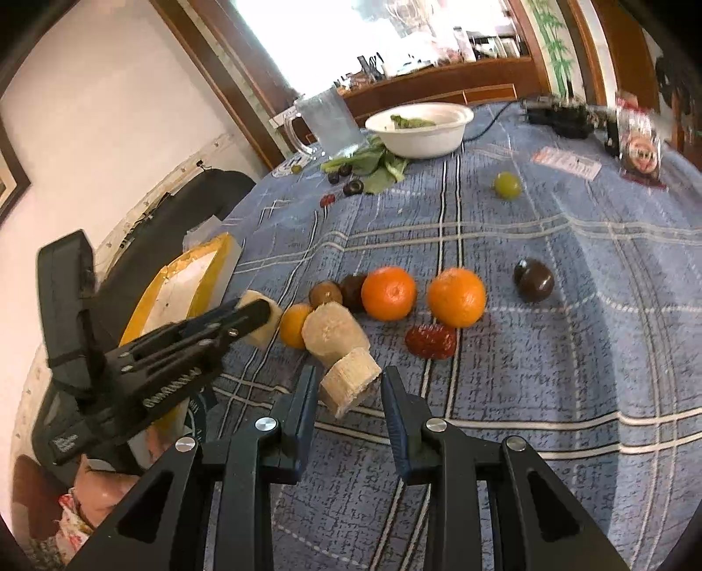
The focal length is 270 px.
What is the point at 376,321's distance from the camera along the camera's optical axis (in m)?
0.181

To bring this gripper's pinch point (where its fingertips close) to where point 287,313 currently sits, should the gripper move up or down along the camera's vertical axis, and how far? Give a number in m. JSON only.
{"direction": "up", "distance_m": 0.029}

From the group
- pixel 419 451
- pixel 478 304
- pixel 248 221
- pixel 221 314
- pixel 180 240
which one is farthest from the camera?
pixel 180 240

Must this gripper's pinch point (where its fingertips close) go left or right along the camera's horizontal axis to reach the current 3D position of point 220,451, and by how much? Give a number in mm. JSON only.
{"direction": "left", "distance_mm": 39}

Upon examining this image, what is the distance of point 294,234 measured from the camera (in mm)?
313

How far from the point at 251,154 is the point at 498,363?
6.055 ft

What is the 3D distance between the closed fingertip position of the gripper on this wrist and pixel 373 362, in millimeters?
18

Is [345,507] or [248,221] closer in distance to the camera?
[345,507]

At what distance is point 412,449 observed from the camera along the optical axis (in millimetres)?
69

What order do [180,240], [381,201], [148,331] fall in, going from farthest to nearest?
[180,240], [148,331], [381,201]

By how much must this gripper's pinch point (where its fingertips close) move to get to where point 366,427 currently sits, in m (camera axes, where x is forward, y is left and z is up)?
(0.007, -0.009, -0.031)

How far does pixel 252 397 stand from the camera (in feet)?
0.602

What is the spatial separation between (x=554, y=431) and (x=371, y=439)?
95 millimetres

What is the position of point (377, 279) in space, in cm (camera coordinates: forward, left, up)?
(16.4, -1.9, 1.5)

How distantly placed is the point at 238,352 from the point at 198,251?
0.224 metres

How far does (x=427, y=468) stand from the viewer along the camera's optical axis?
0.206 feet

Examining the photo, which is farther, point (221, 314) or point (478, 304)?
point (221, 314)

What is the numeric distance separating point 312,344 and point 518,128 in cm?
40.7

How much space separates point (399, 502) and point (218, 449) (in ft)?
0.290

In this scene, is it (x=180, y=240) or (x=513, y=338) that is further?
(x=180, y=240)

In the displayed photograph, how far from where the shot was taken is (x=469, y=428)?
111 mm

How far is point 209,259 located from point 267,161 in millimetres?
1301

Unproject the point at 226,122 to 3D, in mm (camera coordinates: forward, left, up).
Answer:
(1317, 773, 1157)

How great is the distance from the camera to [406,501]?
0.326ft

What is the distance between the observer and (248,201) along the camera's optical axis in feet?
1.737

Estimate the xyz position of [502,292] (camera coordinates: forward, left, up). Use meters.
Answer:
(0.149, -0.097, 0.007)

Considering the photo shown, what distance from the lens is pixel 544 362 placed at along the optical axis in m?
0.110
